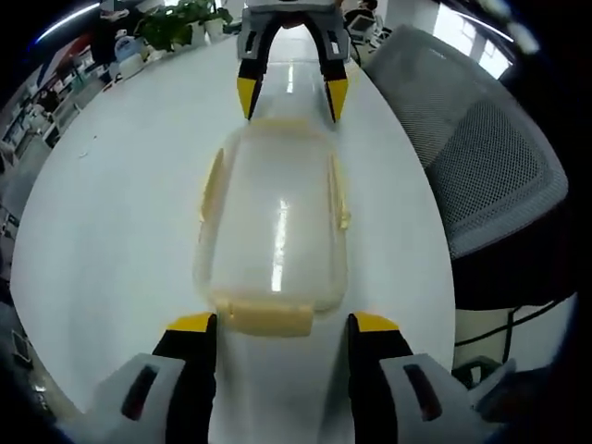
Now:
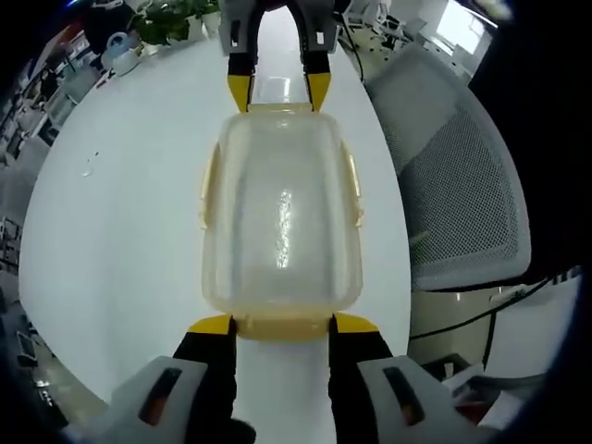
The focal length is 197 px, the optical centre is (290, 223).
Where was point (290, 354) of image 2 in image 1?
[287, 348]
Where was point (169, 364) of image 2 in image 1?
on the gripper
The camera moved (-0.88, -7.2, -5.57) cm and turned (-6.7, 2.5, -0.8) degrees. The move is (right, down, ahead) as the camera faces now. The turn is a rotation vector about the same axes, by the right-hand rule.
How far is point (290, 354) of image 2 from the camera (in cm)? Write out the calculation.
Match in image 1: (287, 348)
Lens distortion: too large to triangulate
Depth ≈ 18.1 cm
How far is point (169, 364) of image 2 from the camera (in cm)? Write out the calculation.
Match in image 1: it moves with the camera, so can't triangulate
Depth ≈ 4.8 cm
